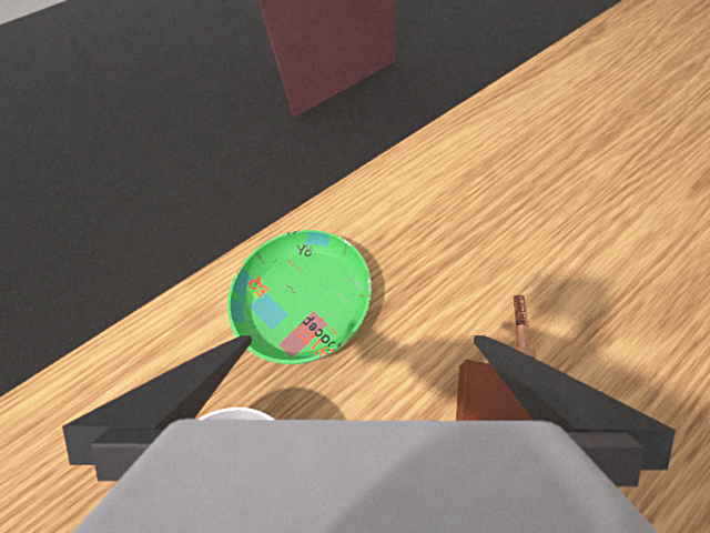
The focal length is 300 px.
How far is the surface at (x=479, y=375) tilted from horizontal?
0 deg

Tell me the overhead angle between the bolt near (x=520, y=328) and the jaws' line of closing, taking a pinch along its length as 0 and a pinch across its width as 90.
81 deg

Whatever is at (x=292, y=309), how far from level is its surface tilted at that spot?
0 deg

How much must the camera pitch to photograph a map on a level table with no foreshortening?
30 deg

